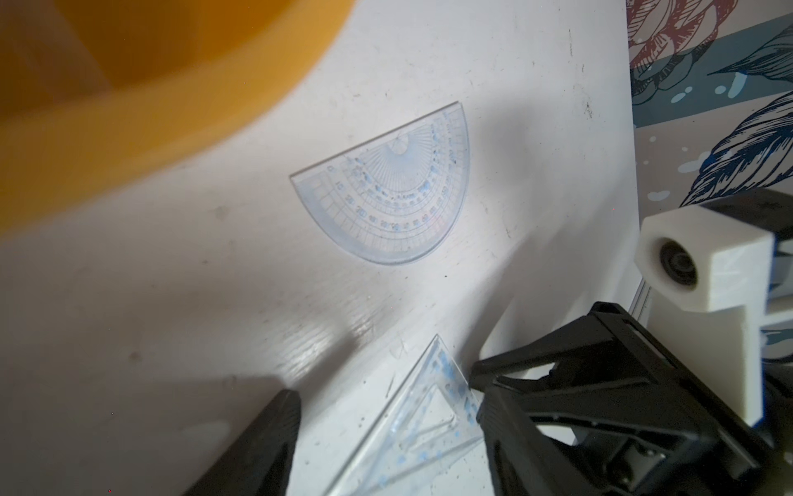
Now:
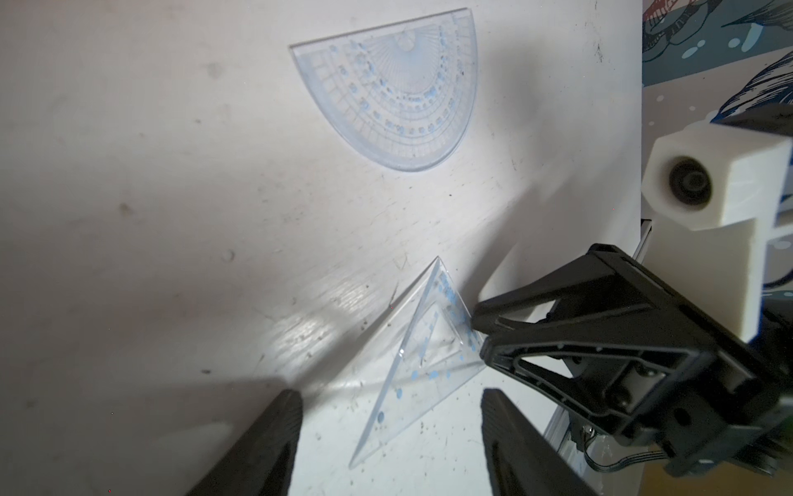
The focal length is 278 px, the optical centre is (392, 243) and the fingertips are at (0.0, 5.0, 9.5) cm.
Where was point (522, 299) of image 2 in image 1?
[519, 361]
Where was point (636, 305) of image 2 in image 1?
[634, 378]
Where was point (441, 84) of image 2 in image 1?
[434, 176]
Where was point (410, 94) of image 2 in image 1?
[404, 192]
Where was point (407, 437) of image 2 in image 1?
out of view
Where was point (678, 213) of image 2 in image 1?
[670, 290]
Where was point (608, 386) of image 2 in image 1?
[609, 460]
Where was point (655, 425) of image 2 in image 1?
out of view
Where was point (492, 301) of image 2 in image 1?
[489, 362]
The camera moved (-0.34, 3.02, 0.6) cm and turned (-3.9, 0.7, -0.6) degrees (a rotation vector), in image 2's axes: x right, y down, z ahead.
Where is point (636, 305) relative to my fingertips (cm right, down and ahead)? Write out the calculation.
Match in image 1: (634, 378)
Lens distortion: small, but non-square pixels can throw off triangulation
Depth by eye ≈ 13.0 cm
Right of the camera ≈ 11.5 cm
Down from the camera ≈ 2.7 cm
Offset = (right, down, depth) - fingertips = (11.5, 2.7, 13.0) - (0.0, 5.0, 9.5) = (11.5, -2.3, 3.5) cm
Between the fingers? no
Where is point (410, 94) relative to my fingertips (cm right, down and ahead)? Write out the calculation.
Match in image 1: (404, 192)
Lens distortion: small
Corrected for the turn = (404, 192) rotated by (3.9, -0.7, 0.6) degrees = (401, 172)
Parallax in y = 172 - 94 = 78 px
Pixels from centre = 172 - 243 = -71 px
Depth = (focal length · move down - pixels from centre · move ahead) / parallax = (278 · 3.02 - (-71) · 0.6) / 78 = (839.56 - (-42.6)) / 78 = 882.16 / 78 = 11.3 cm
Right of the camera ≈ 0.7 cm
Down from the camera ≈ -5.6 cm
Offset = (right, down, depth) - fingertips = (0.7, -5.6, 11.3) - (0.0, 5.0, 9.5) = (0.7, -10.6, 1.8) cm
Between the fingers? no
